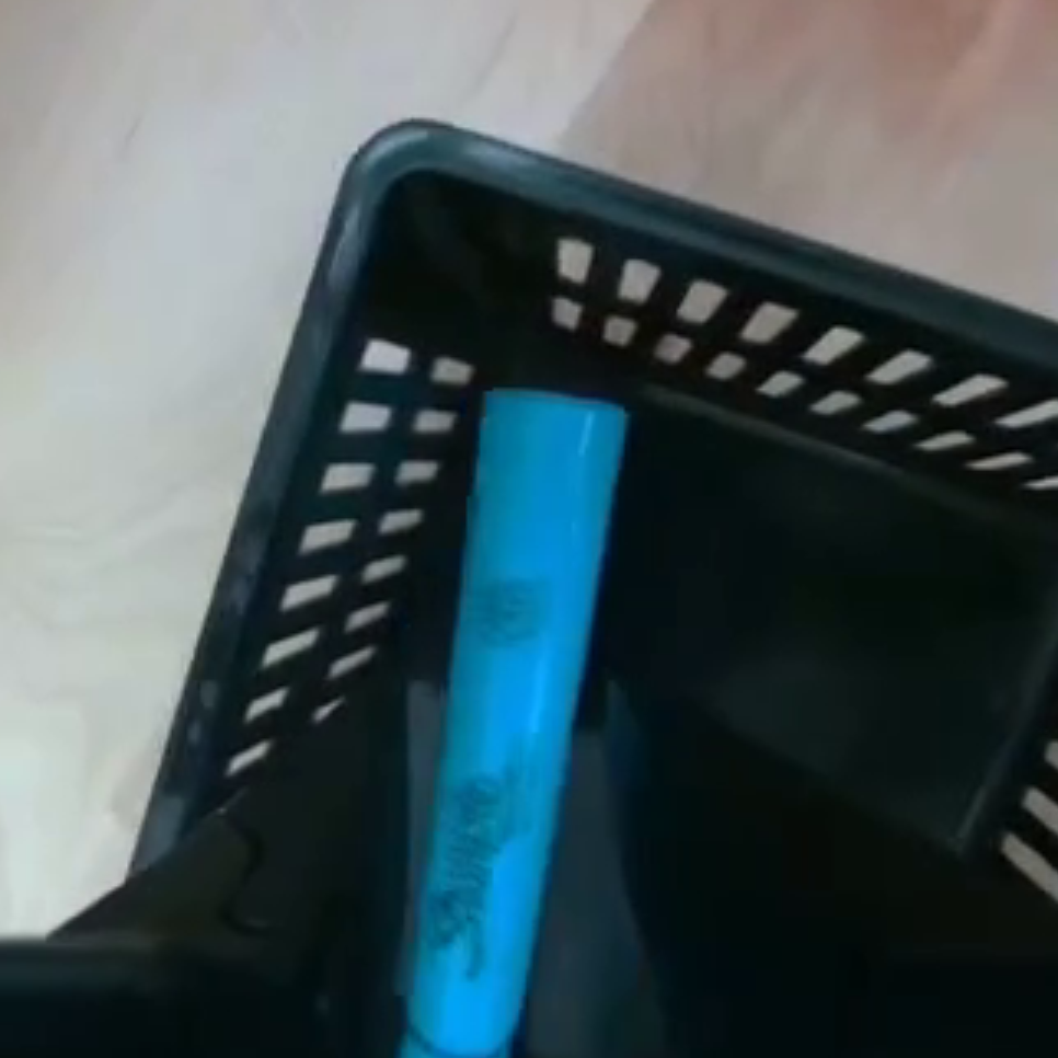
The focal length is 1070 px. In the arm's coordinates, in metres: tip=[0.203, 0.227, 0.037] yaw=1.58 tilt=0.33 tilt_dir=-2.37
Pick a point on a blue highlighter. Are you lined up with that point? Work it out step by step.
Blue highlighter: pixel (550, 435)
Where the gripper would land: (535, 702)
Offset right in the picture ~ 0.001 m
Offset up in the picture ~ 0.030 m
Picture right, in the arm's axes = (cos(yaw), sin(yaw)) = (cos(1.58), sin(1.58)) = (-0.009, 1.000)
Picture up, in the arm's axes = (-sin(yaw), cos(yaw)) = (-1.000, -0.009)
Move = offset right * picture right + offset up * picture up = 0.001 * (-0.009, 1.000) + 0.030 * (-1.000, -0.009) = (-0.030, 0.001) m
Target = tip + move = (0.203, 0.227) + (-0.030, 0.001) = (0.173, 0.228) m
Distance to move = sqrt((-0.030)**2 + 0.001**2) = 0.030 m
Lined up (within 0.02 m)? 0.030 >= 0.02, so no
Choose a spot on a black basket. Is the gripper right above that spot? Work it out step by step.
Black basket: pixel (1039, 579)
Where the gripper would land: (535, 702)
Offset right in the picture ~ 0.063 m
Offset up in the picture ~ 0.010 m
Picture right, in the arm's axes = (cos(yaw), sin(yaw)) = (cos(1.58), sin(1.58)) = (-0.009, 1.000)
Picture up, in the arm's axes = (-sin(yaw), cos(yaw)) = (-1.000, -0.009)
Move = offset right * picture right + offset up * picture up = 0.063 * (-0.009, 1.000) + 0.010 * (-1.000, -0.009) = (-0.011, 0.063) m
Target = tip + move = (0.203, 0.227) + (-0.011, 0.063) = (0.192, 0.290) m
Distance to move = sqrt((-0.011)**2 + 0.063**2) = 0.064 m
Lined up (within 0.02 m)? 0.064 >= 0.02, so no
